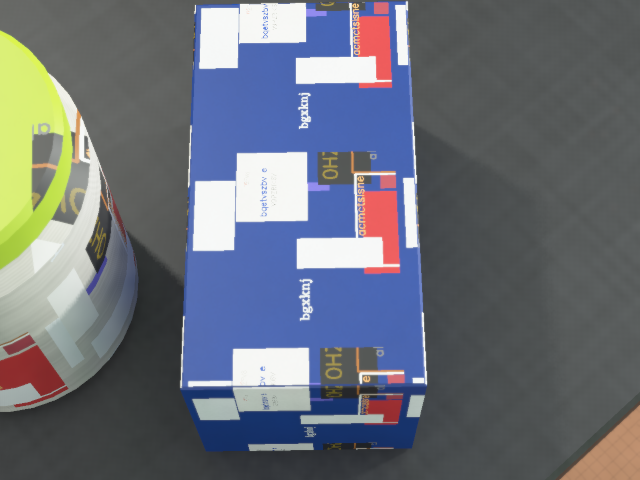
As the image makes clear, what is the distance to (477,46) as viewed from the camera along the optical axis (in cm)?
44.9

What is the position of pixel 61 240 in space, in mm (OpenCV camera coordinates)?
(-70, 0, 315)

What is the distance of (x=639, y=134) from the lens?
0.43 m

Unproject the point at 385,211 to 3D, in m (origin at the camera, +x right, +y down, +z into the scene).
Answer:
(0.019, -0.008, 0.342)

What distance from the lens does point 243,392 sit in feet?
1.06

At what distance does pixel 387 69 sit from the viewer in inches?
14.24

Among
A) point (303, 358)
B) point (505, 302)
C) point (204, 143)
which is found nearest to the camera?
point (303, 358)

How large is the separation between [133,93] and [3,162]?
5.68 inches

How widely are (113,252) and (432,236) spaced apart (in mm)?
118

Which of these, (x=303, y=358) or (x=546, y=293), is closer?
(x=303, y=358)

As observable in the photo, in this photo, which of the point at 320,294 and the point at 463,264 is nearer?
the point at 320,294

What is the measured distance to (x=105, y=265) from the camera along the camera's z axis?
1.161 feet

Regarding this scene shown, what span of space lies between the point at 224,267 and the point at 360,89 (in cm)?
7.1

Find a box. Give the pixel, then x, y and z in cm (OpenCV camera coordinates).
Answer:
[303,230], at (-0.5, -0.3, 34.0)

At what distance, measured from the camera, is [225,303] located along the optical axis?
33.1 centimetres

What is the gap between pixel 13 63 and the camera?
315 millimetres

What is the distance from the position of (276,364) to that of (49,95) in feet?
0.31

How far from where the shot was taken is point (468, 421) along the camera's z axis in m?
0.39
